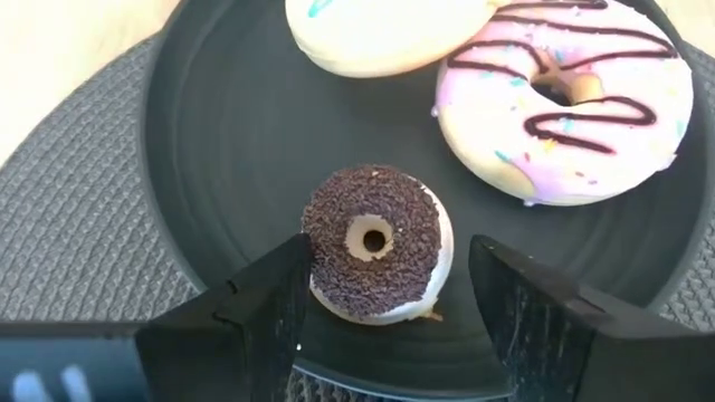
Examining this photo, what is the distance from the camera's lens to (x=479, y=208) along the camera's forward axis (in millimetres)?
137

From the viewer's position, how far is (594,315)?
0.065 meters

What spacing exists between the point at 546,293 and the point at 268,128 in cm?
11.4

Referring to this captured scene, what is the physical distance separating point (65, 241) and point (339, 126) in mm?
115

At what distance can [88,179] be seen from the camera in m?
0.148

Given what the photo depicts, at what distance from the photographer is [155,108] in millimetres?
129

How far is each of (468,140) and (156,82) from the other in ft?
0.368

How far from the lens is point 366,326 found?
0.116 meters

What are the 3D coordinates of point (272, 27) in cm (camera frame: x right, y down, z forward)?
(-3.6, -7.4, 15.4)

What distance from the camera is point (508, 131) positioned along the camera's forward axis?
0.113 m

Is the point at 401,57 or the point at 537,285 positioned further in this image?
the point at 401,57

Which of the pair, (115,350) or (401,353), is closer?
(115,350)

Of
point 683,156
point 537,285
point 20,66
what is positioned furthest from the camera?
point 20,66

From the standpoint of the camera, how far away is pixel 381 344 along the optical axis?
4.43 inches

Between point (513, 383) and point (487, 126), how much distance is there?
73 mm

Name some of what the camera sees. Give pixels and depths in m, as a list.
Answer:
- small chocolate-sprinkled donut (378, 257): 0.104 m
- pink-iced donut (564, 95): 0.139 m
- pale cream donut (387, 27): 0.114 m
- dark plate (212, 168): 0.137 m

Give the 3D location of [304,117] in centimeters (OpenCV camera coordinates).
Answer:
(-2.1, -3.4, 14.9)

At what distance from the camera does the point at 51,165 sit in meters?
0.150
